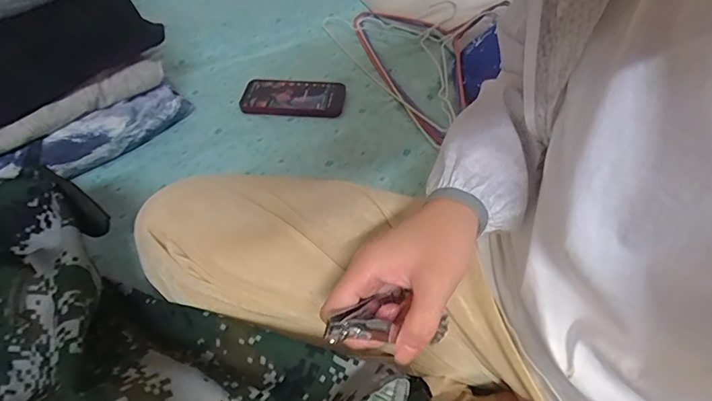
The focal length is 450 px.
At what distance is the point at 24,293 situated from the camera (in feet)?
1.383

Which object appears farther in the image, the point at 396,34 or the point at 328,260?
the point at 396,34

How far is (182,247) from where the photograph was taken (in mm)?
390

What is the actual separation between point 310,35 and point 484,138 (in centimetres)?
63.7

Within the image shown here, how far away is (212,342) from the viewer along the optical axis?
0.389m

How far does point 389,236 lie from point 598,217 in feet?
0.413

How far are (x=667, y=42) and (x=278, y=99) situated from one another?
60.2cm

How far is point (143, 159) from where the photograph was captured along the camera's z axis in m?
0.670

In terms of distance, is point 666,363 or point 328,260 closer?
point 666,363

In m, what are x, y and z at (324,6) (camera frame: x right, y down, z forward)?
(-0.067, -0.406, 0.935)

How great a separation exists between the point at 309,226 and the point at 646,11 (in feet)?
0.931

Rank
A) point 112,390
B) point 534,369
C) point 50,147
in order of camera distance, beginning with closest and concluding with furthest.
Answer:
point 112,390 < point 534,369 < point 50,147

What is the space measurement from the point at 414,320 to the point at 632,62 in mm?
178

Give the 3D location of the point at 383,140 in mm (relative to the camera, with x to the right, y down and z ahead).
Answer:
(41, -90, 669)

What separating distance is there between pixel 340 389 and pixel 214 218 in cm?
18.5

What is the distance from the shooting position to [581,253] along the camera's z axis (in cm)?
26.4

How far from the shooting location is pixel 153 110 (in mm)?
651

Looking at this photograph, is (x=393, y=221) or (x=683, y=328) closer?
(x=683, y=328)

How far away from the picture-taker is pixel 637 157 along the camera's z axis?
217mm

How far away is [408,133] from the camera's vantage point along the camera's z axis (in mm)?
673

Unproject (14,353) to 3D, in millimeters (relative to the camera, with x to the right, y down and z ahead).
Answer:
(-319, 143, 417)

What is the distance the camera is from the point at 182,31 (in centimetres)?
89.5

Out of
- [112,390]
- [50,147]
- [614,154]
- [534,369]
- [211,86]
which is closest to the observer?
[614,154]
